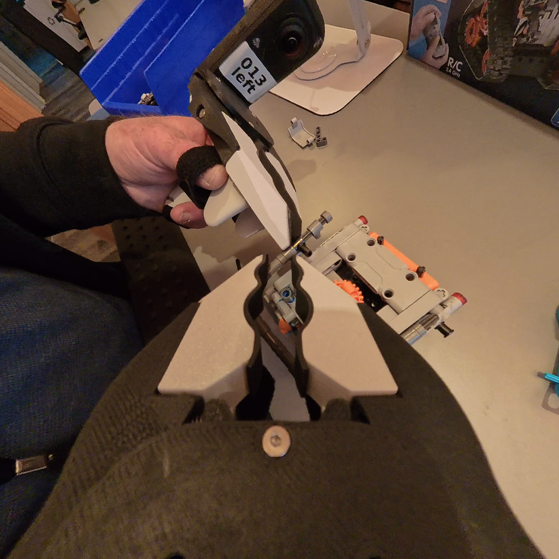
Operator: Pixel column 33, row 132 — depth, in centimeters? A rough figure will do. Number only.
Robot: 20
Operator: how far apart pixel column 487, row 404 and pixel column 159, row 232
[centimeters] A rough figure will do. Number only.
Robot: 41
Operator: Does pixel column 60, row 2 or pixel column 393, row 70 sit farther from the camera?
Robot: pixel column 60, row 2
Operator: If you stretched a string from pixel column 60, row 2 straight to pixel column 498, row 75, how long would it be, in centimeters? A rough figure will do. Number only.
Robot: 308
